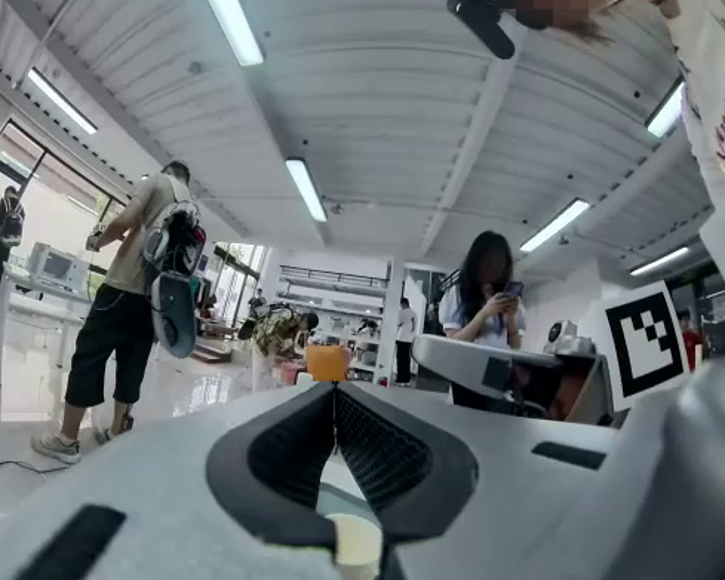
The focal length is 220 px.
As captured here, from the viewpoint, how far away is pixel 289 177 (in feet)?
9.014

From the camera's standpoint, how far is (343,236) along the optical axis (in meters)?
4.382

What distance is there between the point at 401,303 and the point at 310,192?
8.736 feet

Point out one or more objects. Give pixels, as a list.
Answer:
- cup (355,543)

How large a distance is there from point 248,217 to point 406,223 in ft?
10.163

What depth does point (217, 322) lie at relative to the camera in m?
5.145

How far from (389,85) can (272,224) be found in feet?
11.556

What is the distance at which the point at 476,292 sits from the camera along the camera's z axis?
1101 mm

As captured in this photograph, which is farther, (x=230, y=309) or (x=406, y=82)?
(x=230, y=309)

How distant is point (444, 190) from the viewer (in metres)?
2.687

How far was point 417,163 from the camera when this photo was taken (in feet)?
7.570

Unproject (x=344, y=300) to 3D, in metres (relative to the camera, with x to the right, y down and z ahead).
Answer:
(-0.330, 0.198, 4.184)

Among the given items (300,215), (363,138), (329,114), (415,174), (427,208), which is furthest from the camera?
(300,215)

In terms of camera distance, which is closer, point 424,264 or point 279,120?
point 279,120

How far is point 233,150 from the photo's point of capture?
2.242 meters

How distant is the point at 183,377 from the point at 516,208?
517.0 centimetres

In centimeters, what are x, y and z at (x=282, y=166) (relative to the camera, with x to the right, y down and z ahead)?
(-102.2, -161.5, 254.8)

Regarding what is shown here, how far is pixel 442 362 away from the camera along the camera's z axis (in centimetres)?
16.6
